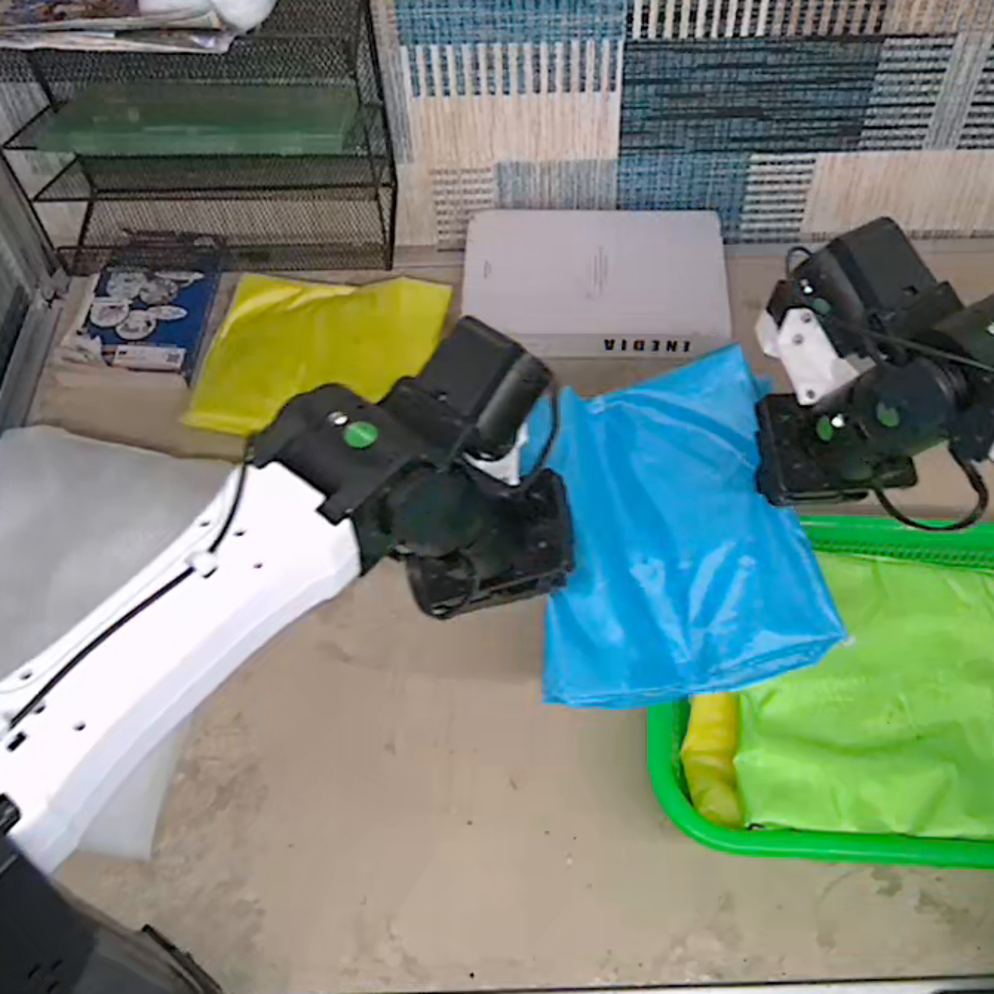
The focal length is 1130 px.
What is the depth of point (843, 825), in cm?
78.0
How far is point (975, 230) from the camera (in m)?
1.26
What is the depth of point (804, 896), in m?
0.83
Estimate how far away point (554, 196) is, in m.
1.22
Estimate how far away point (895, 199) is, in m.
1.23
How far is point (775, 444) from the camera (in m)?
0.69
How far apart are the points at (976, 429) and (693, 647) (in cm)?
29.7
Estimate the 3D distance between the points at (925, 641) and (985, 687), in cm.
5.6
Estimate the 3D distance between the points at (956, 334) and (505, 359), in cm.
22.7
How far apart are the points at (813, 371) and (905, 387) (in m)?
0.16
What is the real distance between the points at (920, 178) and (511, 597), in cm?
74.8
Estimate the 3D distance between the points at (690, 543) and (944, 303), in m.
0.25
